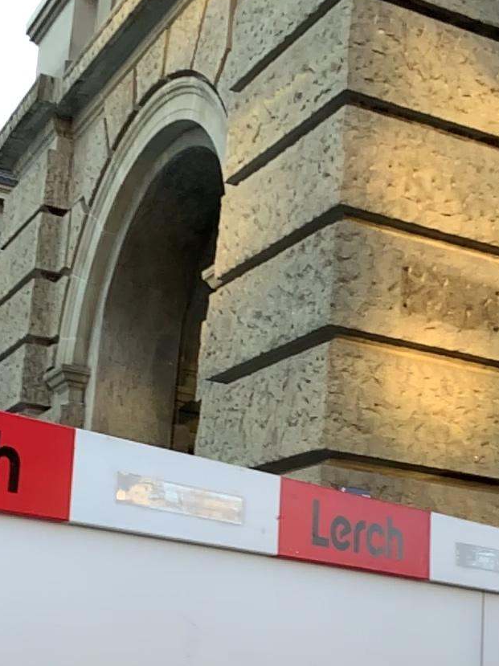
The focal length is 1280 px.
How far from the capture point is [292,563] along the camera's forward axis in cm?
237

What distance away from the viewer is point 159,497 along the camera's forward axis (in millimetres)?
2132

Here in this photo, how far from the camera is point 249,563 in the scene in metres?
2.27

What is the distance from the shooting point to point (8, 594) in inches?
74.0

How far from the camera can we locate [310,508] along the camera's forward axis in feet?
7.93
